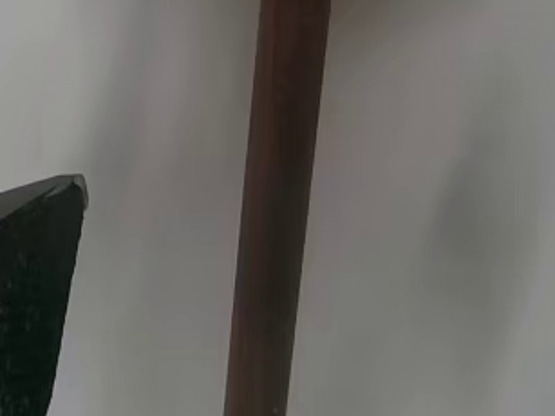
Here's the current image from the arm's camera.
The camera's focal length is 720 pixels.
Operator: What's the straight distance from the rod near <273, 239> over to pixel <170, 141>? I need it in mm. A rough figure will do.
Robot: 55
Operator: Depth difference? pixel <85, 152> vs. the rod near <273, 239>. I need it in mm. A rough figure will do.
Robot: 52
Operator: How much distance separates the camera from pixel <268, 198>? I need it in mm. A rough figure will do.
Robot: 123
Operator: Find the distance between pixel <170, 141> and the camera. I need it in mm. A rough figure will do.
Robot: 168
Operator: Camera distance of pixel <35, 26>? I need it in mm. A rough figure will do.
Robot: 175
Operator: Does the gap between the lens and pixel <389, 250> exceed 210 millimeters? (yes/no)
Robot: no
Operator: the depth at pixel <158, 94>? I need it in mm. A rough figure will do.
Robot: 168
